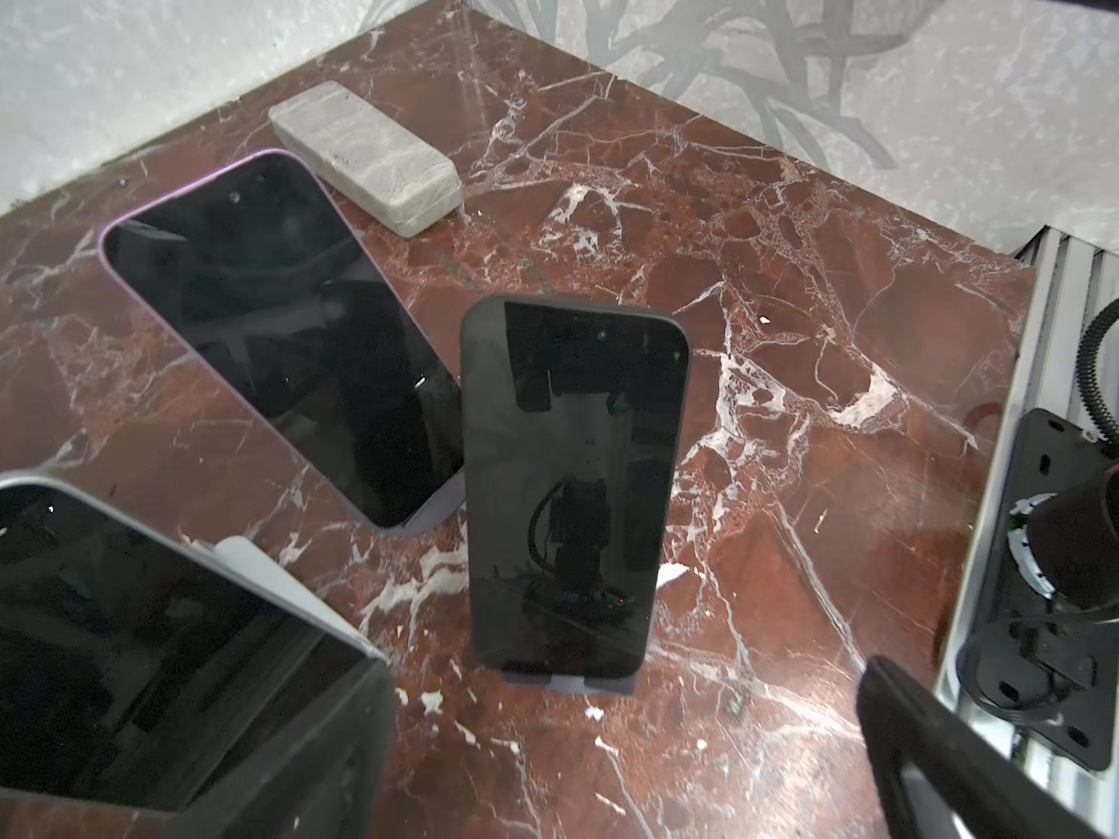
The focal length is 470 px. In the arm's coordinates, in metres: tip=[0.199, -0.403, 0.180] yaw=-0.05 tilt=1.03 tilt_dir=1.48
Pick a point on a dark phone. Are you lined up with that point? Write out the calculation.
Dark phone: at (575, 374)
Spot straight below the gripper: (604, 712)
Error right in the image ≈ -0.015 m
Error up in the image ≈ 0.082 m
Image right, in the arm's axes = (cos(yaw), sin(yaw)) = (cos(-0.05), sin(-0.05)) = (0.999, -0.050)
Image up, in the arm's axes = (-sin(yaw), cos(yaw)) = (0.050, 0.999)
Move = error right × image right + error up × image up = -0.015 × (0.999, -0.050) + 0.082 × (0.050, 0.999) = (-0.011, 0.083) m
Target = tip + move = (0.199, -0.403) + (-0.011, 0.083) = (0.188, -0.320) m
Length of the move = √((-0.011)² + 0.083²) = 0.084 m
Lined up (within 0.02 m)? 0.084 ≥ 0.02, so no
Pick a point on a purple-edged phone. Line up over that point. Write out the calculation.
Purple-edged phone: at (245, 260)
Spot straight below the gripper: (604, 712)
Error right in the image ≈ -0.139 m
Error up in the image ≈ 0.129 m
Image right, in the arm's axes = (cos(yaw), sin(yaw)) = (cos(-0.05), sin(-0.05)) = (0.999, -0.050)
Image up, in the arm's axes = (-sin(yaw), cos(yaw)) = (0.050, 0.999)
Move = error right × image right + error up × image up = -0.139 × (0.999, -0.050) + 0.129 × (0.050, 0.999) = (-0.132, 0.136) m
Target = tip + move = (0.199, -0.403) + (-0.132, 0.136) = (0.067, -0.267) m
Length of the move = √((-0.132)² + 0.136²) = 0.190 m
Lined up before moving (within 0.02 m)? 0.190 ≥ 0.02, so no
